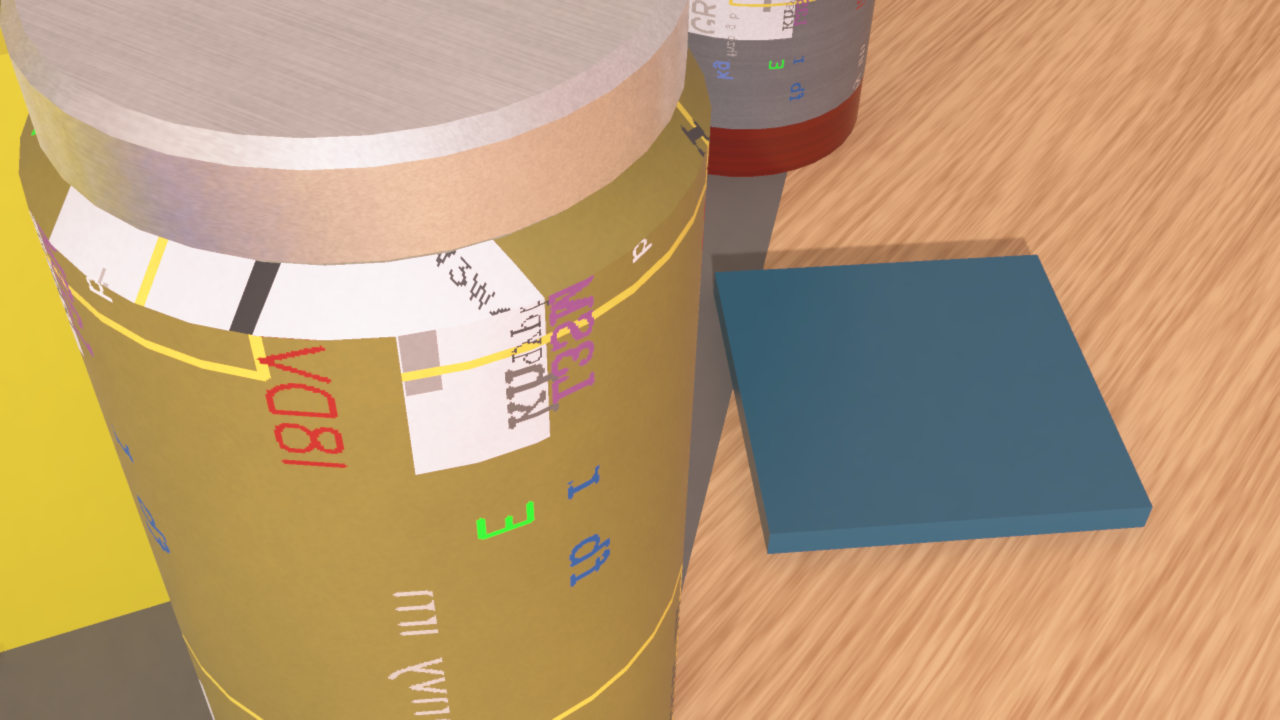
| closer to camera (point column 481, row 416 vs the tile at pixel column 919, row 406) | Point column 481, row 416. |
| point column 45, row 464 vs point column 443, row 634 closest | Point column 443, row 634. |
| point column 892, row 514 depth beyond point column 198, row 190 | 15.1 cm. |
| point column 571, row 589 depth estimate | 17.9 cm. |
